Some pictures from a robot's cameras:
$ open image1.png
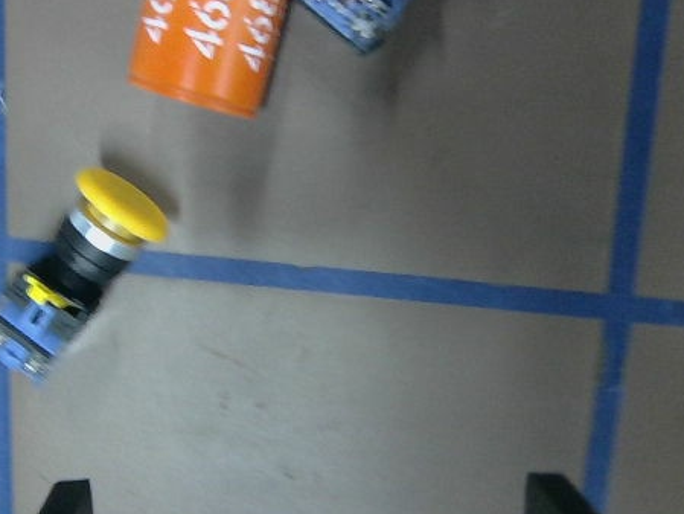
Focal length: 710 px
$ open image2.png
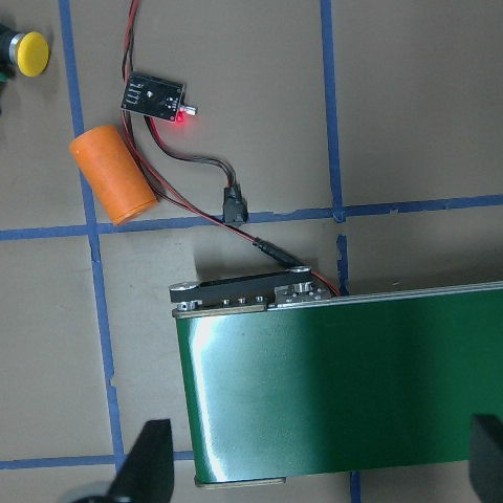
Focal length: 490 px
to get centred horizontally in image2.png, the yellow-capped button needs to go right.
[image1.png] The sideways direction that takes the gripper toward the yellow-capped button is left.
